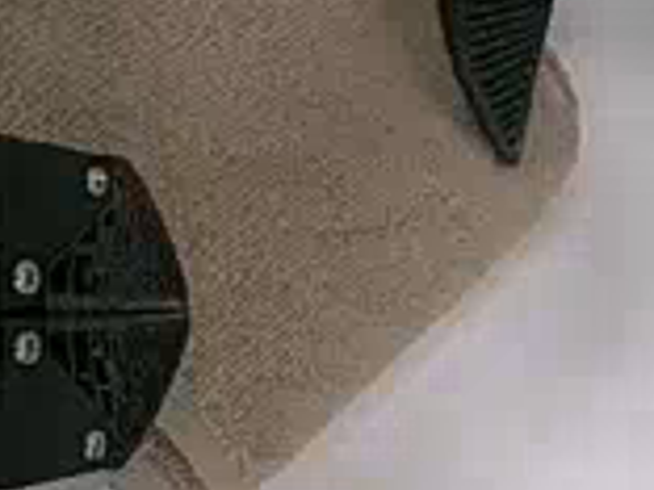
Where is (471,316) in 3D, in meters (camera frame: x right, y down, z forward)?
(0.051, 0.025, 0.312)

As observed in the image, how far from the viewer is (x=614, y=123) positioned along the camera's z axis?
1.127 feet

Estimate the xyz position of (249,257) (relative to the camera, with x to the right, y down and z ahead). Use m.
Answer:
(-0.019, 0.004, 0.249)

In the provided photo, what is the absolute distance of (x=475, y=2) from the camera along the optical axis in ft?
0.82

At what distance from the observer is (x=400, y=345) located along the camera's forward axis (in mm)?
264

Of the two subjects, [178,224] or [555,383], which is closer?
[178,224]

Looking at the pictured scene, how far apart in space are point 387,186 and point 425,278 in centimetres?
2.9

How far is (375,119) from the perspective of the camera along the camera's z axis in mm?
265

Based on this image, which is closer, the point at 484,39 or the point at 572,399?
the point at 484,39

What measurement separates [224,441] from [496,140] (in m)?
0.12

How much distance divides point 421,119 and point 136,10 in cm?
8.2

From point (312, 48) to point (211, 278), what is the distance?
0.07m

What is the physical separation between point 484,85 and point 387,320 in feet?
0.24

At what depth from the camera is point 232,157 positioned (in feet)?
0.81

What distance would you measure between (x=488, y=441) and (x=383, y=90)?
0.428 feet

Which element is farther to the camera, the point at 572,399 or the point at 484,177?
the point at 572,399

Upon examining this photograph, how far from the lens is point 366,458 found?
29.3 cm

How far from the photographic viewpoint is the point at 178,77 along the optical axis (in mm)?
244

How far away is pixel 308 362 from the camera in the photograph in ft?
0.83

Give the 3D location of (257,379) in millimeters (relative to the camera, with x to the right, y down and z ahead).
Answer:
(-17, 36, 248)

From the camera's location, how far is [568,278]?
1.089 ft
